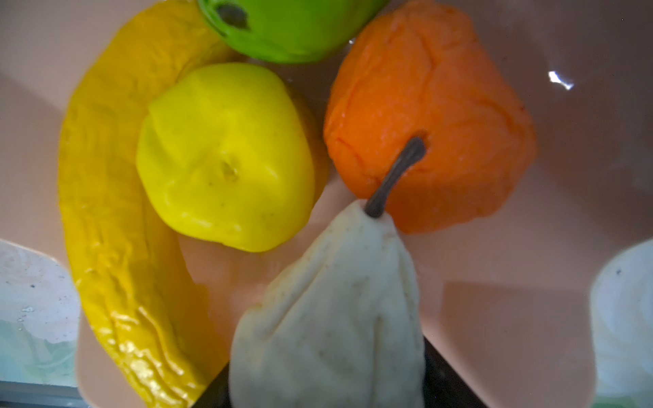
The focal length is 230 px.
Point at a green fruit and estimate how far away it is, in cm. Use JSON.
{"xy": [289, 28], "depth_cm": 6.3}
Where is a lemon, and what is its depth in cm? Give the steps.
Pixel: (226, 154)
Edges: (150, 201), (304, 123)
Apparent size = √((304 − 150)² + (201 − 123)²) = 173 px
True size ≈ 5.7 cm
Depth = focal length × true size / apparent size = 230 × 5.7 / 173 = 7.6 cm
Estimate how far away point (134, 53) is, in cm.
7.8
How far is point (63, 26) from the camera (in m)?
0.087
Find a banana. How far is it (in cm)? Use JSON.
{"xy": [105, 211], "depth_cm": 8.0}
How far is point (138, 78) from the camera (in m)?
0.079
